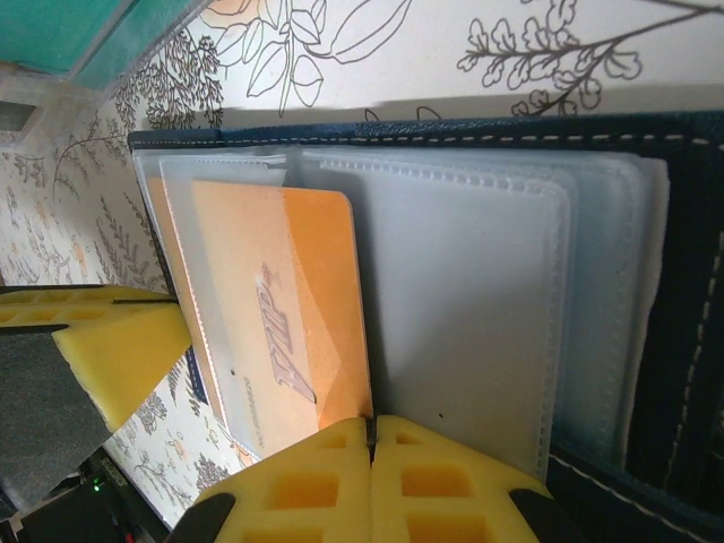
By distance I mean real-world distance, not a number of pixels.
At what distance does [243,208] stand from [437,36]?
0.051 metres

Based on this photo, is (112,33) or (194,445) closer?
(112,33)

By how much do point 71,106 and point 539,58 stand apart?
0.194 m

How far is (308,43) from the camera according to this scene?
0.087 m

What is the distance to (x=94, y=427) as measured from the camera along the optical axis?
5.04 inches

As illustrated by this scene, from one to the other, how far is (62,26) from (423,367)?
0.412ft

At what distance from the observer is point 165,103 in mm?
132

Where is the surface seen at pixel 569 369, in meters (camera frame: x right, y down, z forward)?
(0.030, 0.015, 0.066)

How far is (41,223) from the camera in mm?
286

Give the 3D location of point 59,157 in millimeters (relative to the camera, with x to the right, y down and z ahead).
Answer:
(-153, -57, 218)

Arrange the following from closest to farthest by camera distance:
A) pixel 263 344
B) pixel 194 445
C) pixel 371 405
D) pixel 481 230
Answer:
pixel 481 230 → pixel 371 405 → pixel 263 344 → pixel 194 445

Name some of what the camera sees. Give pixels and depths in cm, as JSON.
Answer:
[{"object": "orange credit card", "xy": [322, 294], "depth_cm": 8.6}]

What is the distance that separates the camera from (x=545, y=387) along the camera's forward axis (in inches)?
2.54

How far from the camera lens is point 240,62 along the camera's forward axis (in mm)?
103

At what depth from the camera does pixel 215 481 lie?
0.679ft

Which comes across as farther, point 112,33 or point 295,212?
point 112,33

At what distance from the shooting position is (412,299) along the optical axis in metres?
0.077

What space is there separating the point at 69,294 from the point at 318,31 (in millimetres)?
129
